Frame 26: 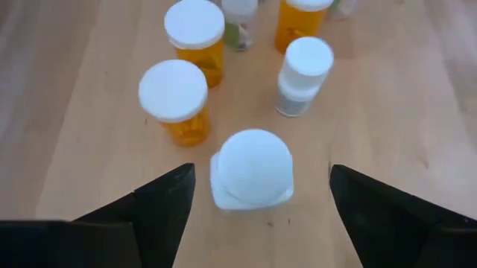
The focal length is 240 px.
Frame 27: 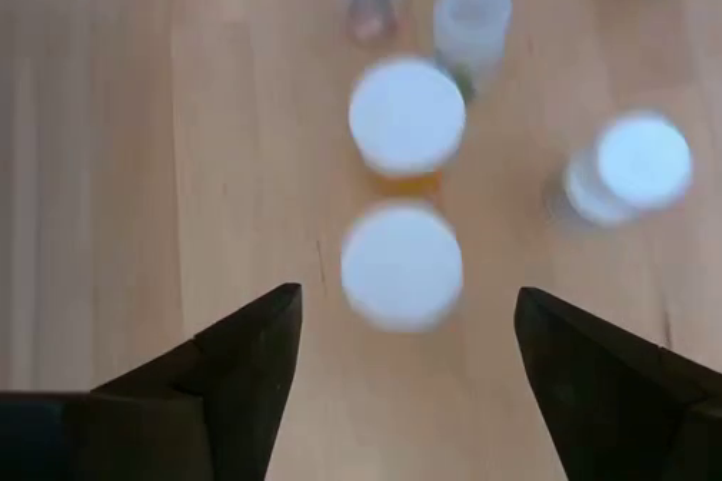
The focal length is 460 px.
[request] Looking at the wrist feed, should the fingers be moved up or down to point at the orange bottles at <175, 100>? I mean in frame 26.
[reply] Up.
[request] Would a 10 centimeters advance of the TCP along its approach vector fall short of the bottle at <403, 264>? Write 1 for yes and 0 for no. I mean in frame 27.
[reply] 0
